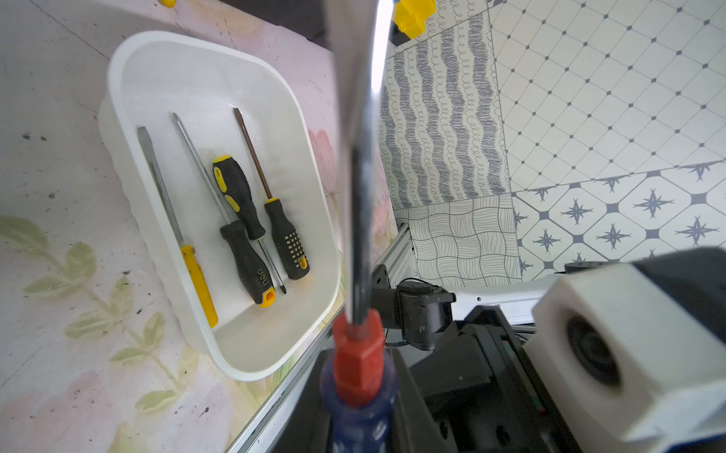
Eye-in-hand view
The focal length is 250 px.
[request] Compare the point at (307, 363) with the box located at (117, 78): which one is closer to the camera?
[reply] the box located at (117, 78)
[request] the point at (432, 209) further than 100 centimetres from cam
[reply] no
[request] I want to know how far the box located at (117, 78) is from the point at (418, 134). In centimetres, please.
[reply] 59.8 centimetres
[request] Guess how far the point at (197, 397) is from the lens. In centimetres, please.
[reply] 22.1 centimetres
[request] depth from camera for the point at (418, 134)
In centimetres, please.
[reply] 64.9 centimetres
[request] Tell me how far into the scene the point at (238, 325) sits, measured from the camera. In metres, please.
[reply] 0.254 metres
